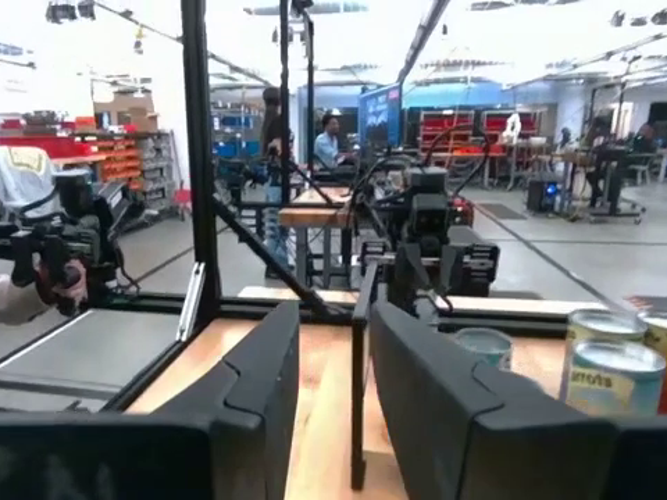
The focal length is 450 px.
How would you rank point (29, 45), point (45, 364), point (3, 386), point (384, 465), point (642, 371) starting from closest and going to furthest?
point (642, 371) < point (384, 465) < point (3, 386) < point (45, 364) < point (29, 45)

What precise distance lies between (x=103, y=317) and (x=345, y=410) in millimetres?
2599

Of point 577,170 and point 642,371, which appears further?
point 577,170

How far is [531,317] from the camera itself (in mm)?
823

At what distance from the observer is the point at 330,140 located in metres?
3.521

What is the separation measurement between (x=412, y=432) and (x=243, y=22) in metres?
5.472

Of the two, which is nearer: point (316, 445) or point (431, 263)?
point (316, 445)

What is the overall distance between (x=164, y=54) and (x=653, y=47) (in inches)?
220.12

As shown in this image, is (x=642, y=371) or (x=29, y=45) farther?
(x=29, y=45)

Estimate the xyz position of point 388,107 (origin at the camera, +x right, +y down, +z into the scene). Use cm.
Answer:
(39.8, -105.4, 333.3)

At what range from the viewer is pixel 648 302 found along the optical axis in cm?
348.5

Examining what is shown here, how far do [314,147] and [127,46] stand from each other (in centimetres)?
315.0

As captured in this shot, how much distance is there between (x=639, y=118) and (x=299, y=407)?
640.7 centimetres

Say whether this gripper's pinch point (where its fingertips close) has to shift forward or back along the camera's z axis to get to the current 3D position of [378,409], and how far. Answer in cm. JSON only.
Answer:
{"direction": "forward", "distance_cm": 37.5}

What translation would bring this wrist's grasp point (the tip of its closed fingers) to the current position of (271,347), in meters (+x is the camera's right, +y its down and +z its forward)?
(-0.012, -0.002, -0.034)

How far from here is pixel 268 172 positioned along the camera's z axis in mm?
2764

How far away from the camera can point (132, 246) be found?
449.7 cm

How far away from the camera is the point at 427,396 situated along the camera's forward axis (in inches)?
2.90

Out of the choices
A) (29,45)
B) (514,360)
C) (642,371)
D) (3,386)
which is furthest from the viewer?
(29,45)

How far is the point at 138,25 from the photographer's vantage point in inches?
194.37

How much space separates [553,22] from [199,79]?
5624mm

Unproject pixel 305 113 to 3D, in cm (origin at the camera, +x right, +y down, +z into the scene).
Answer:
(-23.4, -109.0, 353.6)

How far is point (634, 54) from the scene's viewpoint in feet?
17.406

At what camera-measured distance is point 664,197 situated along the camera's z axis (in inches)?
221.67

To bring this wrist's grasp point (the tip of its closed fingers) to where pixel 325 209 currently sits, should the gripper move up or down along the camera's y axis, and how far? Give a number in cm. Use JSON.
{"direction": "up", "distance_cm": 21.5}

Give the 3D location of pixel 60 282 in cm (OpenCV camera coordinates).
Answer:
(-51.3, 6.1, 79.4)

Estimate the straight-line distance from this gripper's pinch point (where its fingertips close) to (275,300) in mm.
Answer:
803
